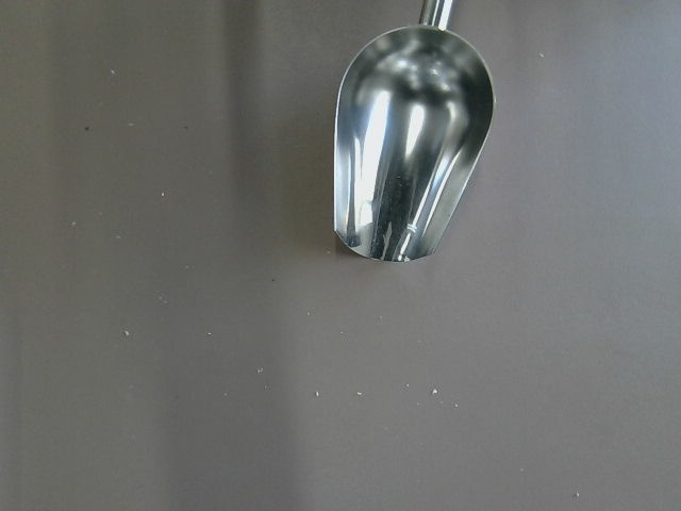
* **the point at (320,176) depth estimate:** 34.1 centimeters.
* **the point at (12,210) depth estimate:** 34.0 centimeters.
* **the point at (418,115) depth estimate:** 31.4 centimeters.
